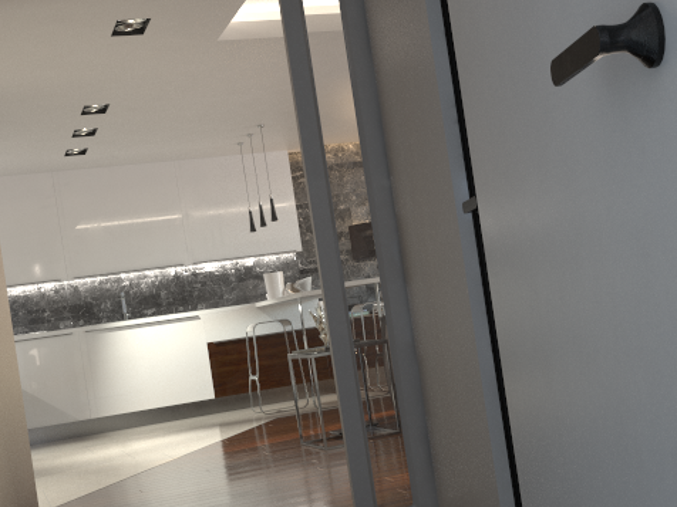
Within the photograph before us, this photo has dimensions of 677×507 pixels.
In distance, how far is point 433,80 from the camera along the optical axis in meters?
3.19

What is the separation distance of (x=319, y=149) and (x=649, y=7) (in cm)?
307

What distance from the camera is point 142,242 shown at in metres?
12.4

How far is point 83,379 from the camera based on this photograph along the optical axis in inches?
466

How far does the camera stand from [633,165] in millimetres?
1242

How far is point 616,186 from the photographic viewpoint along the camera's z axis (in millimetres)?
1304

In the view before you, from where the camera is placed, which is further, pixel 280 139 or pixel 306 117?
pixel 280 139

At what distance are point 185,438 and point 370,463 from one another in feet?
18.9

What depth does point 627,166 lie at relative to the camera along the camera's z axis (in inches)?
49.6

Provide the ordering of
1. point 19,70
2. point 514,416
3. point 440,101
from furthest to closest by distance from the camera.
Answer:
point 19,70 → point 440,101 → point 514,416

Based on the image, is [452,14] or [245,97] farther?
[245,97]

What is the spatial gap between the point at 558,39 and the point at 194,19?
5.88 metres

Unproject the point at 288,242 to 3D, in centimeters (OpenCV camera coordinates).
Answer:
(-49, -11, 1282)

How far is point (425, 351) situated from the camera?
3957mm

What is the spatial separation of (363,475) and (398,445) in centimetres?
16

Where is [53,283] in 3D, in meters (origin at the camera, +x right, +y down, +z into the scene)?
(-2.71, 0.29, 12.46)

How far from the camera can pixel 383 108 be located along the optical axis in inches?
163

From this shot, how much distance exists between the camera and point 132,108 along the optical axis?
9582 millimetres

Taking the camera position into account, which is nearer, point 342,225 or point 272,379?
point 342,225

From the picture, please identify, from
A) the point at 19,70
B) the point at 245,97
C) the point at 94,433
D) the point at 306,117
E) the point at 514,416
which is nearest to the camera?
the point at 514,416

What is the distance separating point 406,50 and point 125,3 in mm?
3433

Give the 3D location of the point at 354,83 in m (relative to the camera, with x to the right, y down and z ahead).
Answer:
(0.06, -0.57, 4.23)

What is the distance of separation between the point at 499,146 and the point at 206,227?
10.9 m
